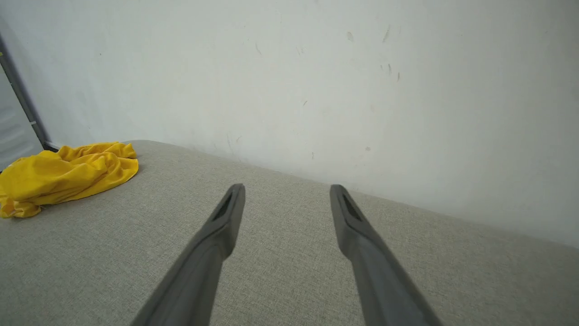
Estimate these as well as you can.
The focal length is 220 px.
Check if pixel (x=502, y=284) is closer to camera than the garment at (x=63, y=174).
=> yep
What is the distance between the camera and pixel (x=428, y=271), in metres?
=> Somewhere near 0.256m.
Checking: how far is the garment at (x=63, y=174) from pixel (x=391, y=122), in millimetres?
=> I'd say 570mm.
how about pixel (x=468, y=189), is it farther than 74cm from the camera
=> nope
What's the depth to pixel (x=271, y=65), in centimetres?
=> 49.9cm.
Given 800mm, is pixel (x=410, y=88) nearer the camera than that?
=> yep
